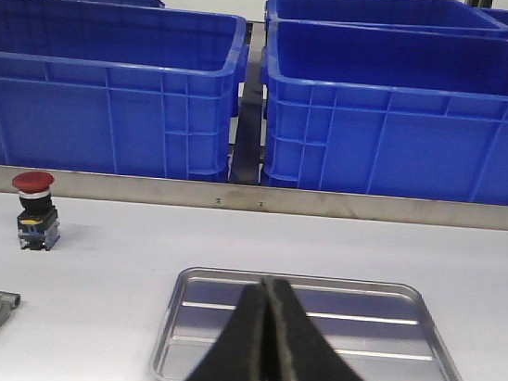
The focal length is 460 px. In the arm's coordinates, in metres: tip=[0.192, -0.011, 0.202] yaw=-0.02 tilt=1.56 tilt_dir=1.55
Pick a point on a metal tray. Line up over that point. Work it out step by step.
Metal tray: at (368, 335)
Where the gripper would land: below the picture
Offset right in the picture ≈ 0.105 m
Offset up in the picture ≈ 0.231 m
Picture right, in the arm's axes = (cos(yaw), sin(yaw)) = (cos(-0.02), sin(-0.02)) = (1.000, -0.020)
Picture up, in the arm's axes = (-sin(yaw), cos(yaw)) = (0.020, 1.000)
Move = offset right · picture right + offset up · picture up = 0.105 · (1.000, -0.020) + 0.231 · (0.020, 1.000) = (0.110, 0.229) m
Target = tip + move = (0.192, -0.011) + (0.110, 0.229) = (0.302, 0.218) m
Length of the move = √(0.110² + 0.229²) = 0.254 m
Lined up to begin with (within 0.02 m)? 0.254 ≥ 0.02, so no
